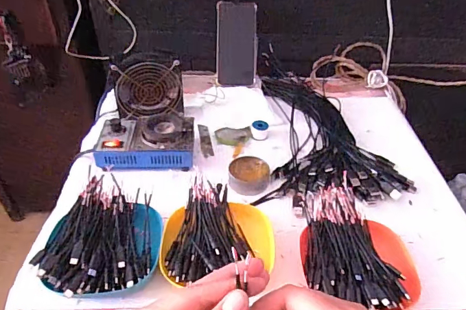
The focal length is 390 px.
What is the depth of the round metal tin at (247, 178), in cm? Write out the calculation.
Endpoints: (228, 175), (270, 175)
Physical size ~ 6.6 cm
Apparent size = 270 - 228 = 42 px
Depth = focal length * physical size / apparent size = 390 * 6.6 / 42 = 61.3 cm
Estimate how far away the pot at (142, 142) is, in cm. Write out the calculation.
Endpoints: (94, 145), (193, 146)
Physical size ~ 16.0 cm
Apparent size = sqrt((193 - 94)**2 + (146 - 145)**2) = 99 px
Depth = focal length * physical size / apparent size = 390 * 16.0 / 99 = 63.0 cm
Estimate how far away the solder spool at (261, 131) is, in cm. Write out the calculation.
Endpoints: (259, 120), (259, 140)
Physical size ~ 3.7 cm
Apparent size = 140 - 120 = 20 px
Depth = focal length * physical size / apparent size = 390 * 3.7 / 20 = 72.2 cm
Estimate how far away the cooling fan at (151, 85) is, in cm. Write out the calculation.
Endpoints: (113, 85), (182, 85)
Physical size ~ 12.2 cm
Apparent size = 182 - 113 = 69 px
Depth = focal length * physical size / apparent size = 390 * 12.2 / 69 = 69.0 cm
